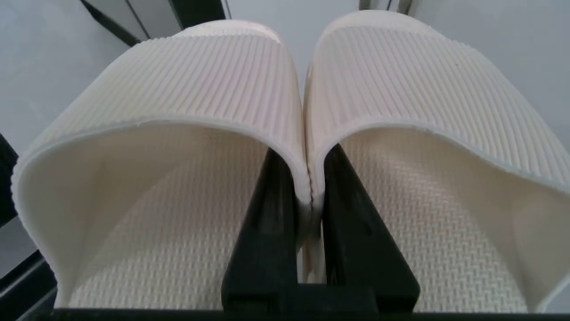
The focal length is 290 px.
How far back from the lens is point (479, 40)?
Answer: About 27.9cm
